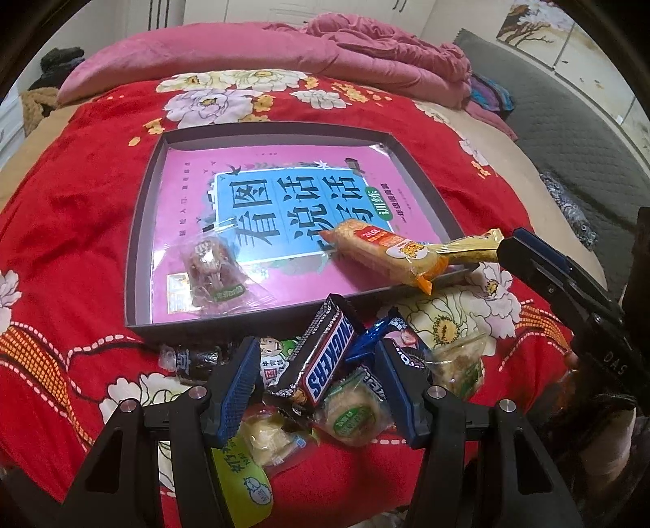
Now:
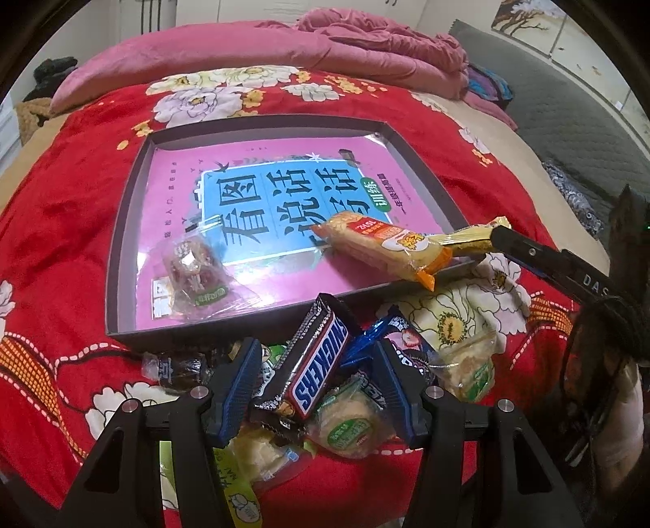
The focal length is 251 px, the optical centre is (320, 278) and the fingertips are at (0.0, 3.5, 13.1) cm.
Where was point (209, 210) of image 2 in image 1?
[222, 212]
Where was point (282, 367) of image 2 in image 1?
[296, 359]
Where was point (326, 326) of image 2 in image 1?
[336, 323]
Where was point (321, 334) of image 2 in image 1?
[331, 330]
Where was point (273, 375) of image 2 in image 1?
[287, 366]
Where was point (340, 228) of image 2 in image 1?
[348, 235]
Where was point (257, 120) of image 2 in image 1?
[267, 126]
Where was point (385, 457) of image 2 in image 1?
[383, 447]
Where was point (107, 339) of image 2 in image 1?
[124, 331]
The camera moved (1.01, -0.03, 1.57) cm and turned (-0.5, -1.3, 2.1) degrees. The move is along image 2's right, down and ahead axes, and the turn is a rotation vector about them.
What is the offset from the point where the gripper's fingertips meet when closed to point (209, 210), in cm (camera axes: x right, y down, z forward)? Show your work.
Same point in image 1: (222, 212)
Lens distortion: too large to triangulate
Estimated depth: about 19.6 cm
Right of the camera: about -9.6 cm
Down from the camera: about -5.9 cm
From the fingertips = (right, down, depth) - fingertips = (-9.6, -5.9, 19.6) - (0.0, 3.5, 13.1) = (-9.6, -9.4, 6.5) cm
Would the fingertips close on that exact spot? no
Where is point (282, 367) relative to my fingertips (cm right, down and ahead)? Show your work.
Same point in image 1: (296, 359)
Lens distortion: small
Corrected for the turn = (296, 359) rotated by (0.5, 1.3, -2.1) degrees = (305, 357)
Disparity in x = 305 - 282 = 23 px
Pixels from centre = 305 - 320 = -15 px
Depth = (focal length * move right - pixels from centre * move ahead) / disparity = (251 * 1.01 - (-15) * 1.57) / 23 = (253.51 - (-23.55)) / 23 = 277.06 / 23 = 12.0 cm
Right of the camera: about -1.9 cm
Down from the camera: about 4.5 cm
From the fingertips = (right, down, depth) - fingertips = (-1.9, 4.5, 12.0) - (0.0, 3.5, 13.1) = (-1.9, 1.0, -1.1) cm
Would the fingertips close on that exact spot? yes
